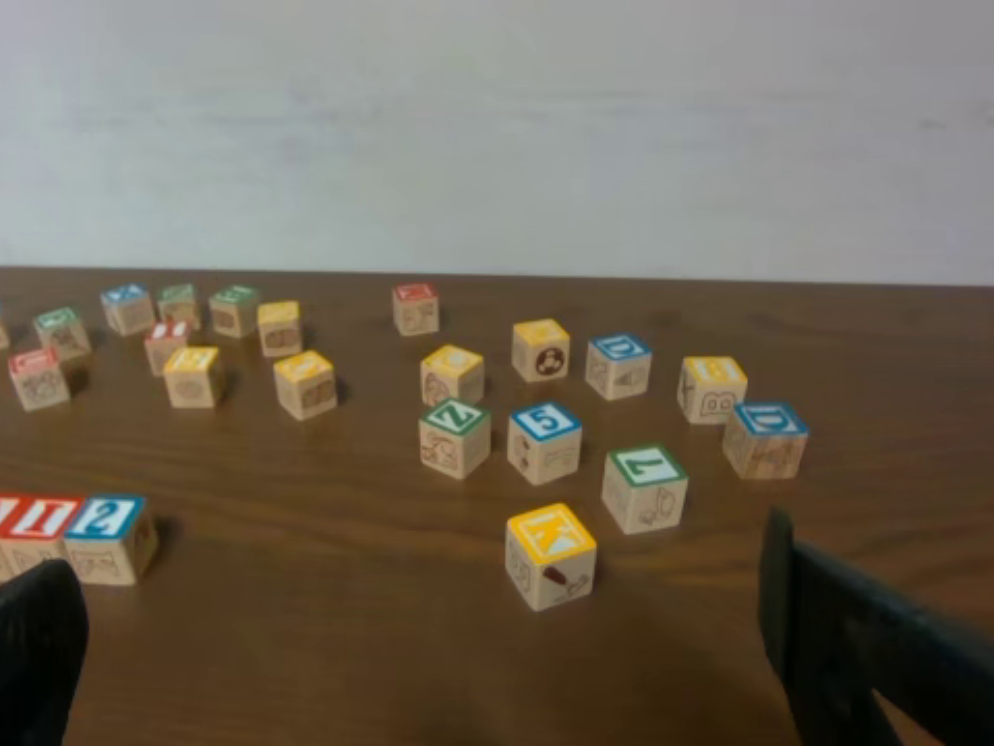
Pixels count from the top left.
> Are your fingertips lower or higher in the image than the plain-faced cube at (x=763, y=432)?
Lower.
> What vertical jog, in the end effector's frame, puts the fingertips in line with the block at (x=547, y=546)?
12.0 centimetres down.
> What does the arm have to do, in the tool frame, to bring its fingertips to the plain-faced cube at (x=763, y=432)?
18.5 centimetres right, 10.5 centimetres down, 23.7 centimetres forward.
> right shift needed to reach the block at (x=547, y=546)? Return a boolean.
True
